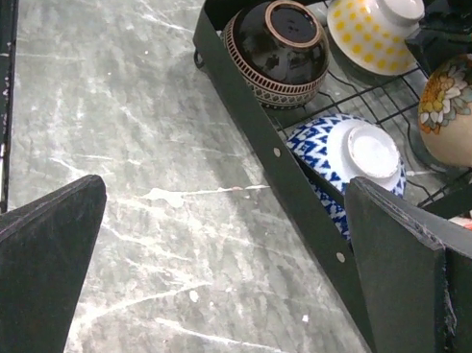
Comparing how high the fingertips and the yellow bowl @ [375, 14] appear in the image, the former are lower.
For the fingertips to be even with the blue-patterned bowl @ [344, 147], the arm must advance 12.8 cm.
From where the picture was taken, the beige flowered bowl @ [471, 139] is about 38.6 cm away.
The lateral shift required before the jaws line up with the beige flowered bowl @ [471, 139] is 22.1 cm to the right.
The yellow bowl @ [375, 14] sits 35.3 cm from the gripper's fingertips.
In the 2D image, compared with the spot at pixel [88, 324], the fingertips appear higher.
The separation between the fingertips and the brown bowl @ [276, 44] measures 23.5 cm.
